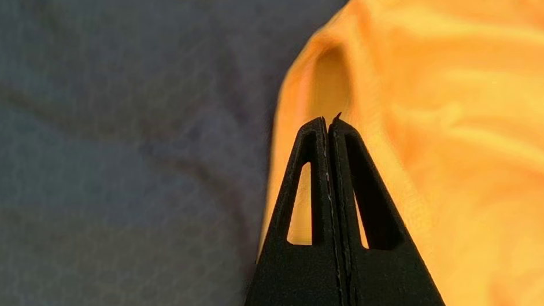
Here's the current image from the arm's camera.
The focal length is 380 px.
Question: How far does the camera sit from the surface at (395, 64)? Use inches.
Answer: 6.1 in

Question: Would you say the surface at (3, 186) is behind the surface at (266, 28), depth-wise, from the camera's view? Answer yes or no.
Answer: No

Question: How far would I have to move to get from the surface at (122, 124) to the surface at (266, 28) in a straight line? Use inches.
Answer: 2.8 in

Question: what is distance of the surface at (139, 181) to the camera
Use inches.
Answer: 5.8 in

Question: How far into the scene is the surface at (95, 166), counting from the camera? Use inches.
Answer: 5.7 in

